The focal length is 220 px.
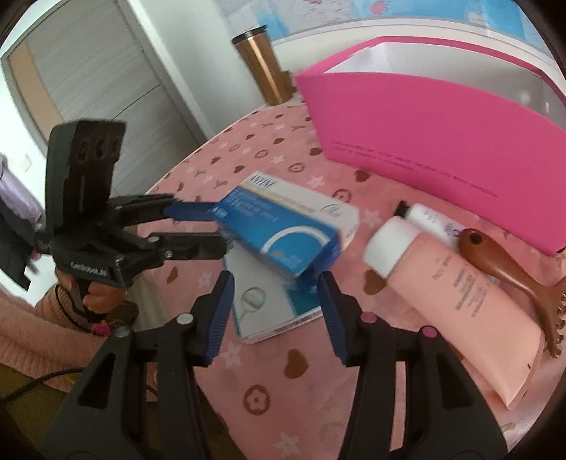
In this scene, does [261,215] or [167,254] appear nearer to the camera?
[167,254]

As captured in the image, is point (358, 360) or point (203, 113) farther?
point (203, 113)

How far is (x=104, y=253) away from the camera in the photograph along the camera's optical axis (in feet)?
0.322

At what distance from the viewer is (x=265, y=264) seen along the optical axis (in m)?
0.151

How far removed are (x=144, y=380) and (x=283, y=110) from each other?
46.0cm

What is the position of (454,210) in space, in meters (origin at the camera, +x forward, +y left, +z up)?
(0.138, -0.152, 0.010)

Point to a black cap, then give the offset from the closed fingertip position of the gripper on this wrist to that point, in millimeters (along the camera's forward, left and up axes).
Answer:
(402,208), offset (14, -95, 46)

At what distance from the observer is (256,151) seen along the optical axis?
0.321 metres

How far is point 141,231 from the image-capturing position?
301 mm

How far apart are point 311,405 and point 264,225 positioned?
0.123 meters

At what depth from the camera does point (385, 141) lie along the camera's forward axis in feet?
0.527

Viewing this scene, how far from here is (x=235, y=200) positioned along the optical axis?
7.02 inches

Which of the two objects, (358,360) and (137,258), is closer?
(358,360)

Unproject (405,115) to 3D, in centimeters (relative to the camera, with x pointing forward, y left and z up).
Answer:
(12.5, -9.6, 7.8)

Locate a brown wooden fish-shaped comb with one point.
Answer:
[509,276]

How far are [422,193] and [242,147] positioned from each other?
0.933 ft

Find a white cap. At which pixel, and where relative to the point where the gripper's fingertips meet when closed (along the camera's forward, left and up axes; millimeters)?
(391,246), offset (-13, -69, 22)

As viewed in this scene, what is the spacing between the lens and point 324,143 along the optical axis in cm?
22.7

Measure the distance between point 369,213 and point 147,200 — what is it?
0.670 ft

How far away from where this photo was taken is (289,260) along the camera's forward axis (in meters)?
0.122
